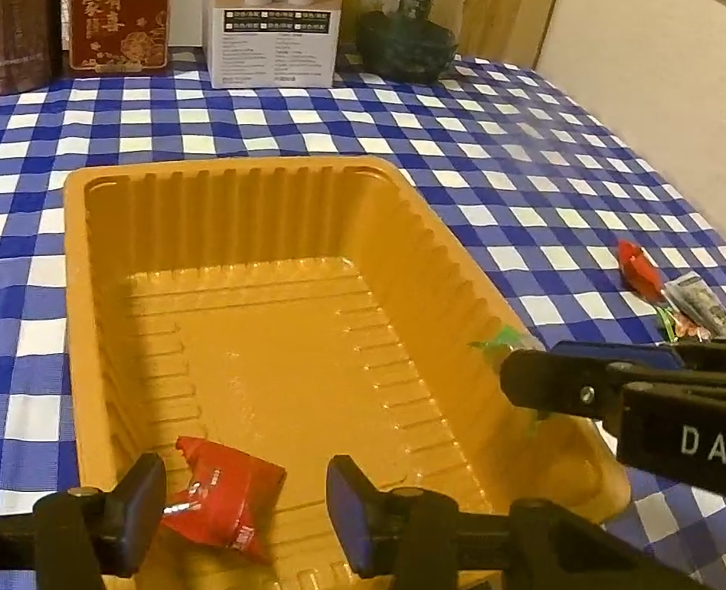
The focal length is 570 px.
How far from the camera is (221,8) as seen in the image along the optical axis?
50.6 cm

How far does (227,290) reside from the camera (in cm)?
34.4

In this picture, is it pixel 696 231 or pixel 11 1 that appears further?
pixel 696 231

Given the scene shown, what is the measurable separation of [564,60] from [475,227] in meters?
0.501

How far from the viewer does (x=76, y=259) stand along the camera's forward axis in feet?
0.797

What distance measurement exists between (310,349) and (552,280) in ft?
0.691

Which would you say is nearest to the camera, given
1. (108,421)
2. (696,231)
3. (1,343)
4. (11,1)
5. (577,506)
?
(108,421)

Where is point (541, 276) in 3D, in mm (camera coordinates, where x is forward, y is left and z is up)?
(430, -139, 15)

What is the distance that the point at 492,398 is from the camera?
11.29 inches

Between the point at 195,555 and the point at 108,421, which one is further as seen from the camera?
the point at 195,555

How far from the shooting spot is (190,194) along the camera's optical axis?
1.072 feet

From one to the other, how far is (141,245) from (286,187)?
9.8 centimetres

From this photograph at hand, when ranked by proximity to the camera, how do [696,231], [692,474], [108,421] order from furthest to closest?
[696,231]
[108,421]
[692,474]

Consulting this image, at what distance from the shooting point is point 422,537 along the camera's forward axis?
8.5 centimetres

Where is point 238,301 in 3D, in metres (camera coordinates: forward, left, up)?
(0.339, 0.075, -0.004)

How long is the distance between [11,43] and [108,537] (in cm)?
55.8

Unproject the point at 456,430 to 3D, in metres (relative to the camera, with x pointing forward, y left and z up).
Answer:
(0.305, -0.052, -0.072)

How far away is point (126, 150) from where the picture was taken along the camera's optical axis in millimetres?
439

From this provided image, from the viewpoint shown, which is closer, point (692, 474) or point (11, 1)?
point (692, 474)

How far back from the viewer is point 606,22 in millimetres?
694

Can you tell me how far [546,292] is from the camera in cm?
41.7

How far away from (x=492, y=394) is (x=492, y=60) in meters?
0.685

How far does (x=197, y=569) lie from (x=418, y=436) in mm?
136
